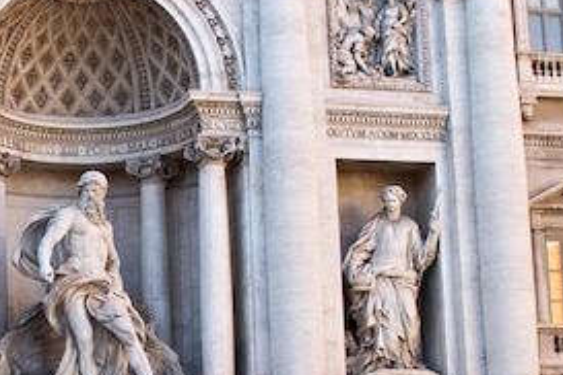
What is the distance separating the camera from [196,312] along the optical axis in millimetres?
23904

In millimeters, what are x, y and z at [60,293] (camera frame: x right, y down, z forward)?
(-3128, 1503, 21478)

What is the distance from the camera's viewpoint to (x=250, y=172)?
2316 cm

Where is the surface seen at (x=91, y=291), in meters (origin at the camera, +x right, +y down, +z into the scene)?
(-2.70, 1.48, 21.63)

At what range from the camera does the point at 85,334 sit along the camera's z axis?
844 inches

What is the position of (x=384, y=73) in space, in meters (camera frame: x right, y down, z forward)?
(1.61, -1.80, 24.45)

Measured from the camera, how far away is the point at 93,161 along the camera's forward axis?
24.4 metres

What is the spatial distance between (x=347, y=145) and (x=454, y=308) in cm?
301

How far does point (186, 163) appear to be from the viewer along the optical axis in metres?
24.3

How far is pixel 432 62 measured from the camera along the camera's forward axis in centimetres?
2468

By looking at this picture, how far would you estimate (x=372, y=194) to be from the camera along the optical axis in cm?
2488

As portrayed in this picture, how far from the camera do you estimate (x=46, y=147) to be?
24.3m

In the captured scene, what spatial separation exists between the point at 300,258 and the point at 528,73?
19.1 ft

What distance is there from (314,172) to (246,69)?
6.31ft

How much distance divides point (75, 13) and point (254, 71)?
10.0 ft

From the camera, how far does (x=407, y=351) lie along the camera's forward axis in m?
23.4

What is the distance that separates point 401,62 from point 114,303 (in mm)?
6304

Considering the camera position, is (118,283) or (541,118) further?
(541,118)

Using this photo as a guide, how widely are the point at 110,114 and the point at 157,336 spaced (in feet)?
12.5
